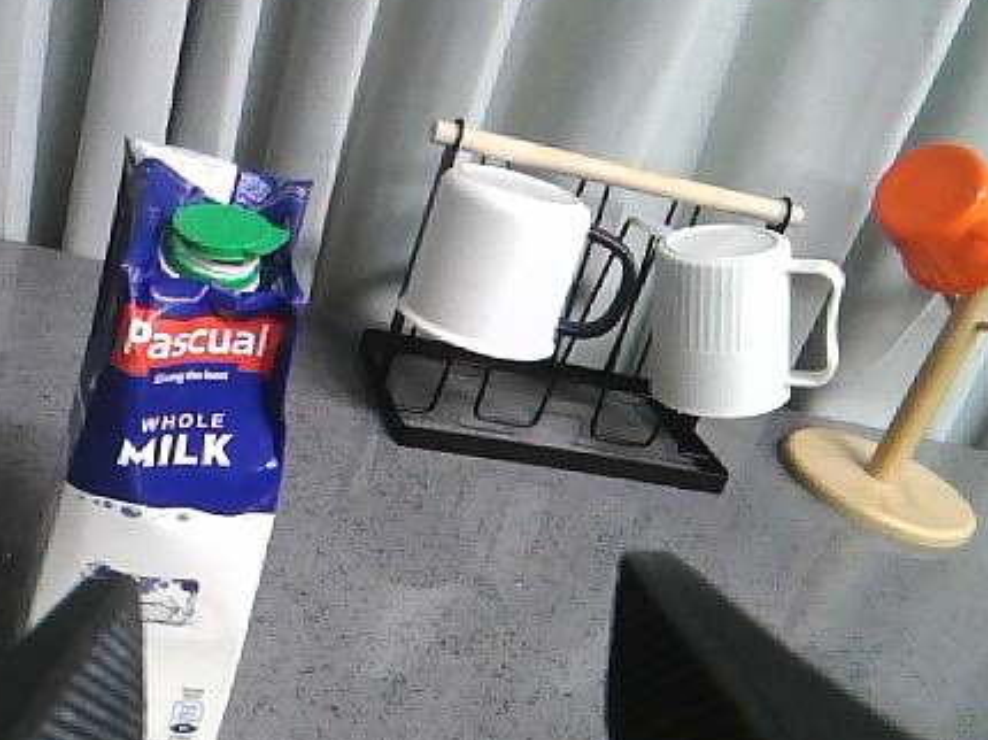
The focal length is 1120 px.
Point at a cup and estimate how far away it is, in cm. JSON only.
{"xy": [722, 279], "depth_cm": 64.7}
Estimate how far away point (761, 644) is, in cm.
9.4
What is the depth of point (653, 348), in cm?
70.2
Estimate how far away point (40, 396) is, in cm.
60.0
